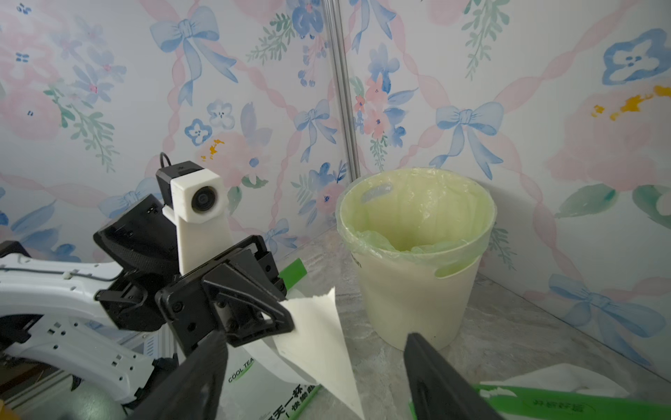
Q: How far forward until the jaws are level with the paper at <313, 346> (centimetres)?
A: Approximately 3.8 centimeters.
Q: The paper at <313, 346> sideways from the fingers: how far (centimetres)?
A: Around 0.6 centimeters to the left.
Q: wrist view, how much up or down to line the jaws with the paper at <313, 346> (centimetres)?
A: Target offset 5.6 centimeters down.
